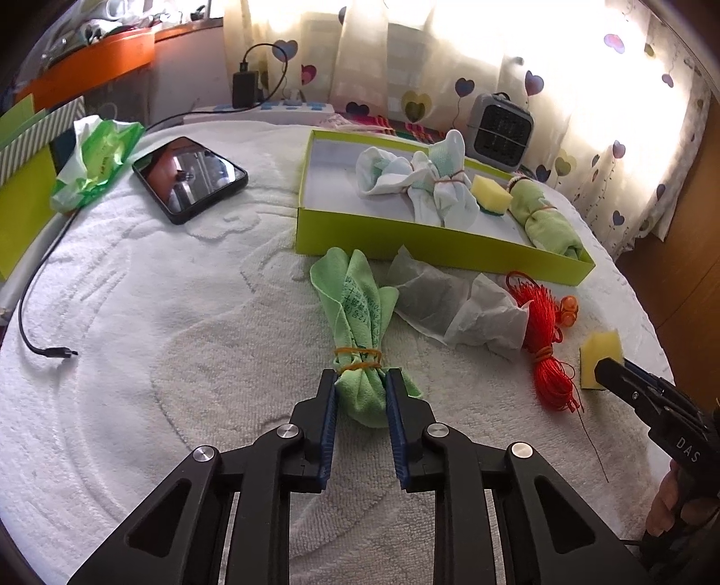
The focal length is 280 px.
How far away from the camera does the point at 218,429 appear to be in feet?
0.34

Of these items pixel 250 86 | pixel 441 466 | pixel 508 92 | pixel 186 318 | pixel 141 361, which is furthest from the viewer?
pixel 508 92

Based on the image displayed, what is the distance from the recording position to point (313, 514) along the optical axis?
0.296ft

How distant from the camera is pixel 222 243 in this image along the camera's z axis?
169 mm

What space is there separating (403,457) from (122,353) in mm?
149

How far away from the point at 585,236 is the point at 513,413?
15.02 inches

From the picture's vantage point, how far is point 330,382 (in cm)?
10.7

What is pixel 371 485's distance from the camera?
102 millimetres

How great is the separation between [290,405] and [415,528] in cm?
8.1

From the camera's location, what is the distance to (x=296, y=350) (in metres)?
0.14

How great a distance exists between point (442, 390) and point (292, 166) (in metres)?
0.23

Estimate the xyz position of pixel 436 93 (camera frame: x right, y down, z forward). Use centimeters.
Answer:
(15.1, -41.7, 41.3)

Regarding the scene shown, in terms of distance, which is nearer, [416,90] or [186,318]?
[186,318]

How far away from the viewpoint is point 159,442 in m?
0.09

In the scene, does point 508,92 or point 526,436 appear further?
point 508,92

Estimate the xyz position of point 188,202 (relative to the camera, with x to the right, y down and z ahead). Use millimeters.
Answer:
(-133, -80, 176)

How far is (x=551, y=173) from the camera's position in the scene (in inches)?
20.99

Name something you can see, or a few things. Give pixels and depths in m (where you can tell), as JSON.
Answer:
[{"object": "lime box", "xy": [405, 234], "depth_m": 0.161}, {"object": "green tissue pack", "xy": [94, 157]}, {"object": "black cable", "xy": [56, 353]}, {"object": "rolled green cloth", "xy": [545, 220], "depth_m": 0.218}, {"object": "phone", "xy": [188, 177], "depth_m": 0.193}]
